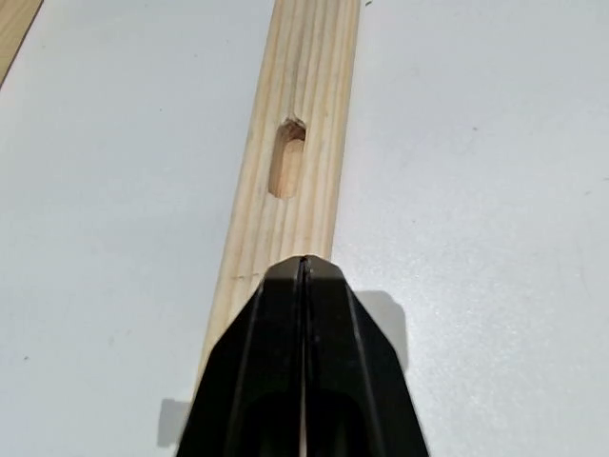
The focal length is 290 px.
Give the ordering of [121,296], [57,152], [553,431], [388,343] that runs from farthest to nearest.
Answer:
[57,152], [121,296], [553,431], [388,343]

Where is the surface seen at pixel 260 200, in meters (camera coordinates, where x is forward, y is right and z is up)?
(0.114, -0.017, 0.018)

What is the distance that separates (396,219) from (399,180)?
1.7 cm

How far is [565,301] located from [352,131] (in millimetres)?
100

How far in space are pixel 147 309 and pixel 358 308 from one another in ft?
0.317

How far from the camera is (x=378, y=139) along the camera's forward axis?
12.3cm

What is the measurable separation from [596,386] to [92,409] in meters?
0.181

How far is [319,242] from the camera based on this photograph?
0.348ft

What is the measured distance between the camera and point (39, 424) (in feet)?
0.399

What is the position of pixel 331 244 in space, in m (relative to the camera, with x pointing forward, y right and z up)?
(0.111, 0.011, 0.000)

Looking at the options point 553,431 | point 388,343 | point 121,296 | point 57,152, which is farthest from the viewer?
point 57,152

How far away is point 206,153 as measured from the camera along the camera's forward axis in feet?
0.458

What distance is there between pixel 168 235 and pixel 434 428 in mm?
128

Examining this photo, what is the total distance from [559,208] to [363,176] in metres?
0.071

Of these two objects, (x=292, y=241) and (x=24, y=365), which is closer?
(x=292, y=241)

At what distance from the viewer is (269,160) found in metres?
0.118

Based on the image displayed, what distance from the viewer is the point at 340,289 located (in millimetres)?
78

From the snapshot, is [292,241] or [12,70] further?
[12,70]

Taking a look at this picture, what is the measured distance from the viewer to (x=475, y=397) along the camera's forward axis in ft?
0.307

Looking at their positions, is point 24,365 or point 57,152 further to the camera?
point 57,152

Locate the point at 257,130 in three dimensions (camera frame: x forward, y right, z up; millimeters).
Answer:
(123, -20, 49)

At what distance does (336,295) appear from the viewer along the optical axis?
74 mm

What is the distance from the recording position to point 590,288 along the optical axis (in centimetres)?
9.5
